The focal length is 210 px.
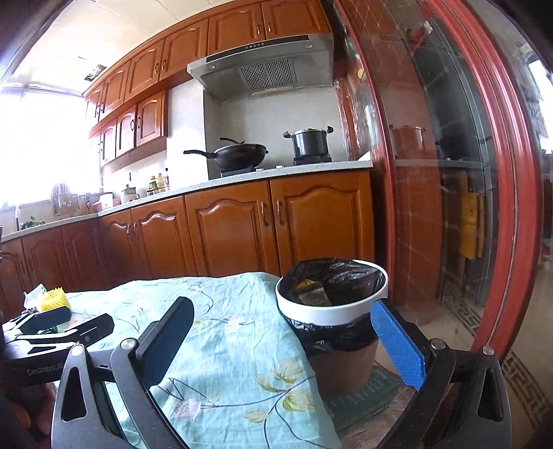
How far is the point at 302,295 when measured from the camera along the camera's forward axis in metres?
0.376

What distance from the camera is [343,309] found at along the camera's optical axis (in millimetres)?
272

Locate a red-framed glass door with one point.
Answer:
[459, 193]

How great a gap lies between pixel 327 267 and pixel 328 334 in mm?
199

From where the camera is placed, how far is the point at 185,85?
3.857 feet

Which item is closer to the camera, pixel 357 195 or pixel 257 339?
pixel 257 339

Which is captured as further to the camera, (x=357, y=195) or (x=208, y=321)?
(x=357, y=195)

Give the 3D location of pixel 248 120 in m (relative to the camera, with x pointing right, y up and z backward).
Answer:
(-0.248, 0.888, -1.431)

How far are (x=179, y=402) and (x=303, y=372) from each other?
14.1 cm

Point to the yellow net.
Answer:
[55, 298]

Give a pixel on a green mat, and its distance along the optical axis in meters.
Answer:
(366,390), 0.336 meters

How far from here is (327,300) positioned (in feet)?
1.261

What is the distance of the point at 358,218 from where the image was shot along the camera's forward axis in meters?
0.912

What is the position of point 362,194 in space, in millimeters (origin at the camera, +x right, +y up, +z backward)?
(362, 188, -888)

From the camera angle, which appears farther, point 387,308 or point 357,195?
point 357,195

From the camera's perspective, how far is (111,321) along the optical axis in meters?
0.128

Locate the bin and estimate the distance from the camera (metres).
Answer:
(331,311), 0.275 metres

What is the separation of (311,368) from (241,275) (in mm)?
361

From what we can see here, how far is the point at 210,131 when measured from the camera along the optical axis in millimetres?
1312

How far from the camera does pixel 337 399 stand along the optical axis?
33.1 centimetres

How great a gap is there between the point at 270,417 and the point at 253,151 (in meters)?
1.216
